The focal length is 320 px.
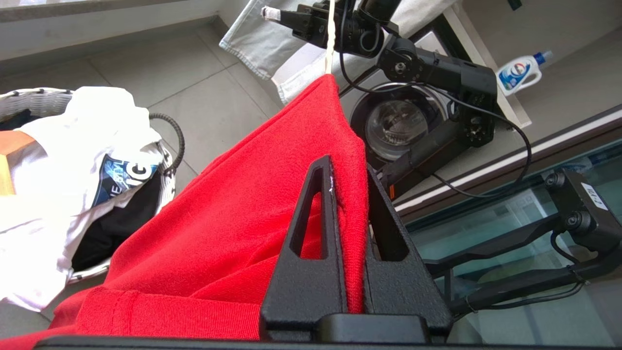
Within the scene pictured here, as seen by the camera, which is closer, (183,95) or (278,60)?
(278,60)

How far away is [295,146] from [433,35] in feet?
4.66

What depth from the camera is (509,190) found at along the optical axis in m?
1.55

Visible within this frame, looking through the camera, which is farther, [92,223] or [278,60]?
[278,60]

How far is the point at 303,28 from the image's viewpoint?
44.7 centimetres

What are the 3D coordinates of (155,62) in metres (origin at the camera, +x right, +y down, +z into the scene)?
(-0.619, -0.457, 1.241)

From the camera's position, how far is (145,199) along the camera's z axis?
66.8cm

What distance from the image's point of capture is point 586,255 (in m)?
0.30

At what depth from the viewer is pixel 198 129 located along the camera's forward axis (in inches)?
49.33

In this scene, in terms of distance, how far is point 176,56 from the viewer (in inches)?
52.59

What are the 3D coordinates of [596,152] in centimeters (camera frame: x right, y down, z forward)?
(124.7, -11.1, 137.0)

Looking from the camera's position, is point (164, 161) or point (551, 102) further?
point (551, 102)

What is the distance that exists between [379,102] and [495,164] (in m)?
0.65

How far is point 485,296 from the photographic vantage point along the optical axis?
1.139 feet

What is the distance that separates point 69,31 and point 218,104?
0.58 metres

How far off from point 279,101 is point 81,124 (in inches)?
45.07

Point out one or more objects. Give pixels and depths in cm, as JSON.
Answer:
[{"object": "detergent bottle", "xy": [520, 72], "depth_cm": 148.3}, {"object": "washing machine", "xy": [395, 126], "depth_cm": 166.6}]

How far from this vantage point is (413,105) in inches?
61.61
